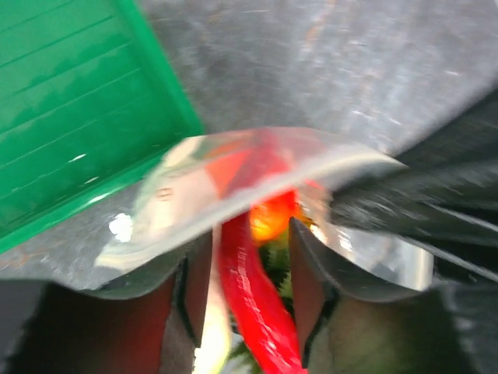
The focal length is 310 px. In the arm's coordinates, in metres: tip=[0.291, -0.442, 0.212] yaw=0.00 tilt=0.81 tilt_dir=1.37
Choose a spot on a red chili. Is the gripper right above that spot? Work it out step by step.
Red chili: pixel (265, 325)
Spot straight below the gripper: (242, 218)
Error right in the image ≈ 0.010 m
Error up in the image ≈ -0.057 m
Image right, in the arm's axes = (cos(yaw), sin(yaw)) = (cos(0.00), sin(0.00)) = (1.000, 0.000)
Image up, in the arm's axes = (-sin(yaw), cos(yaw)) = (0.000, 1.000)
Move = error right * image right + error up * image up = 0.010 * (1.000, 0.000) + (-0.057) * (0.000, 1.000) = (0.010, -0.057) m
New position = tip + move = (0.291, -0.442) + (0.010, -0.057) = (0.301, -0.499) m
Length of the move = sqrt(0.010^2 + (-0.057)^2) = 0.058 m
Lined up (within 0.02 m)? 0.058 >= 0.02, so no
